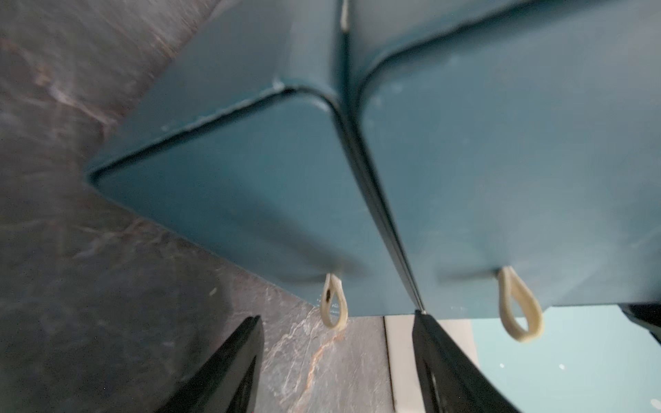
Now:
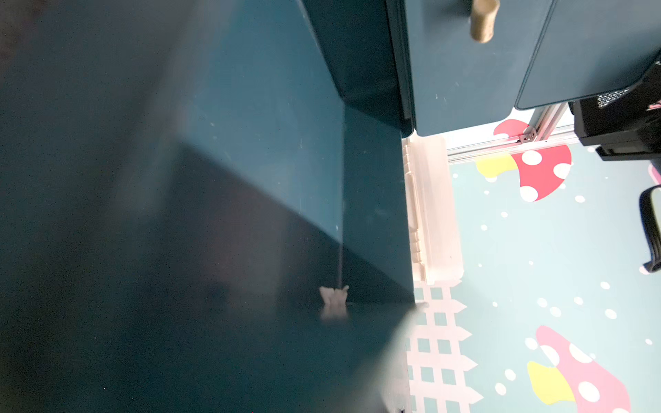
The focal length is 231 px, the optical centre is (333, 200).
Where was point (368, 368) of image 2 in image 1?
moved
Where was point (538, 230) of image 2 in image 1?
[562, 324]
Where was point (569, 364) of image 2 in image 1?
out of view
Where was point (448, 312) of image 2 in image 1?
out of view
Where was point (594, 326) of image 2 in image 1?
out of view
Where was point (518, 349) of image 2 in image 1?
out of view
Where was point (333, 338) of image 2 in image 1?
moved
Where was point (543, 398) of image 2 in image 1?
out of view
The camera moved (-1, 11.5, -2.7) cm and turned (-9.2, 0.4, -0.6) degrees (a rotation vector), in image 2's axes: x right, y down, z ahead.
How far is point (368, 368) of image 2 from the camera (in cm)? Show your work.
Match in image 1: it moved, so can't triangulate
Depth by eye ≈ 7.5 cm
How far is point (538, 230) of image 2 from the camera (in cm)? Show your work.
Match in image 1: (562, 324)
Lens distortion: small, but non-square pixels can throw off triangulation
Depth by eye ≈ 61.1 cm
